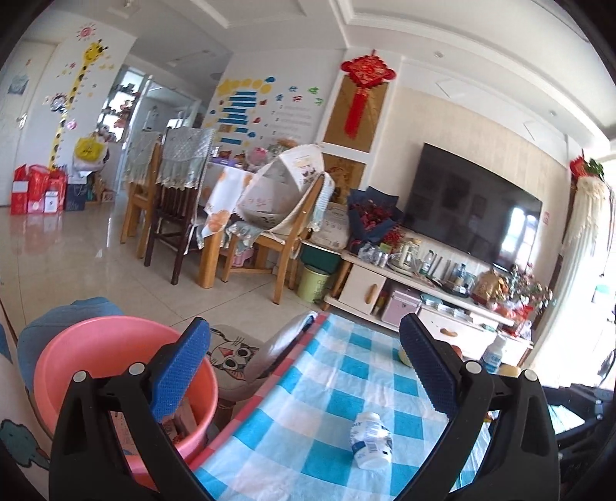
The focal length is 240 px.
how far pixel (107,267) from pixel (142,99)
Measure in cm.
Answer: 353 centimeters
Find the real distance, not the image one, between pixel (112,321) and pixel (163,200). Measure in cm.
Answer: 132 centimeters
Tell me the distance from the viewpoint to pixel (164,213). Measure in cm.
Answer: 130 centimeters
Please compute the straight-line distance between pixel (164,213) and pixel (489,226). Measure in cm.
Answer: 235 centimeters
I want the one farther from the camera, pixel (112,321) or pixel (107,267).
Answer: pixel (107,267)
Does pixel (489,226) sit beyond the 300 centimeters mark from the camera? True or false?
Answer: false
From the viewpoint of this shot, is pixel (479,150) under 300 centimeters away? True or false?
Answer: true
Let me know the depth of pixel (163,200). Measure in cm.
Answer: 131 centimeters
